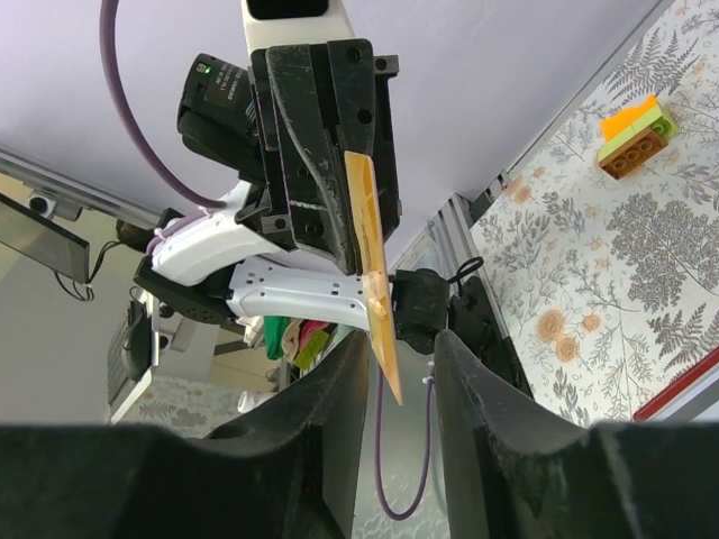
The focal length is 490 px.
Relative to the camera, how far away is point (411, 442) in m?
0.679

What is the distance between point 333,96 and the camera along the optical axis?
0.241 meters

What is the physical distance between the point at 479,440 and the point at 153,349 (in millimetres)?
761

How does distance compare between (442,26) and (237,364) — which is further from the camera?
(237,364)

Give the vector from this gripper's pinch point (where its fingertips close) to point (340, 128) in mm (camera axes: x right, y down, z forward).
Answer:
(-21, -87, 86)

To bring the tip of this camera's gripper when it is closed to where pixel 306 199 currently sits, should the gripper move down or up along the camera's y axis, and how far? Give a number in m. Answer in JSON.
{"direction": "up", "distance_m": 0.056}

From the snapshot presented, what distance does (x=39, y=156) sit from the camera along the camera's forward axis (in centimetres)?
77.9

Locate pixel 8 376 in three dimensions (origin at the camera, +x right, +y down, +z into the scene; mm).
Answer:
(-1336, 411, 1965)

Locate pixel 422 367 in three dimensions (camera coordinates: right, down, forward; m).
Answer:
(0.097, 0.148, 0.725)

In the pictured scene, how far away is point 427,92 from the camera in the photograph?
73.4cm

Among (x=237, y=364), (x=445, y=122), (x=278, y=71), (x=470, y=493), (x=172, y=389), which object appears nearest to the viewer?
(x=470, y=493)

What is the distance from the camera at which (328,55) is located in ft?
0.795

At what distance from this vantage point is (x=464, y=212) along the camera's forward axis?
2.653ft

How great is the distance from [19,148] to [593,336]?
33.06 inches

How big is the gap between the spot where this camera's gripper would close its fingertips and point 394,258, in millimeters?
805

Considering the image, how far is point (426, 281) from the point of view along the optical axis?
56.9cm

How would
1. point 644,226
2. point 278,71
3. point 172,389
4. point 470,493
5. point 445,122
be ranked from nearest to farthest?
1. point 470,493
2. point 278,71
3. point 644,226
4. point 445,122
5. point 172,389

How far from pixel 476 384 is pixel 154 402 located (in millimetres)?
2462

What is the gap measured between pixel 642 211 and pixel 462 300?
270 mm

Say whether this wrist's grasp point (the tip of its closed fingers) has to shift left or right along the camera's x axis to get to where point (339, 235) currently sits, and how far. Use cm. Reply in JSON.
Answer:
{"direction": "left", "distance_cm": 2.1}

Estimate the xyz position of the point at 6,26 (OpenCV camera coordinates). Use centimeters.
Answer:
(-44.5, -30.8, 65.7)

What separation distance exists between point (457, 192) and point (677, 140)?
0.407 meters

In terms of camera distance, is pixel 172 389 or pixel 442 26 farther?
pixel 172 389

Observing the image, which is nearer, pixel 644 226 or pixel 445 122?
pixel 644 226

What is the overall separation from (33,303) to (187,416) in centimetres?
79.5

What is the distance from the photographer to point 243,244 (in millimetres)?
465

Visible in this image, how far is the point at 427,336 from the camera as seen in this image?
55.5cm
